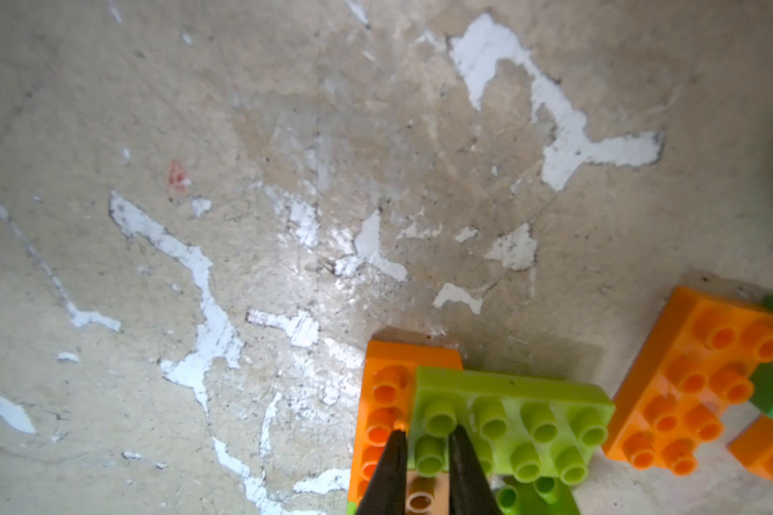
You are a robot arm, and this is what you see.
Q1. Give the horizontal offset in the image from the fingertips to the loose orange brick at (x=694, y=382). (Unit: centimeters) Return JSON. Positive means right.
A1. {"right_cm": 8.6}

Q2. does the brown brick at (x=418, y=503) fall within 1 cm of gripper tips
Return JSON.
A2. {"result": false}

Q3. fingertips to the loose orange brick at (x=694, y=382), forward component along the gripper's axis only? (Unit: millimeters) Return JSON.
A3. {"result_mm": 11}

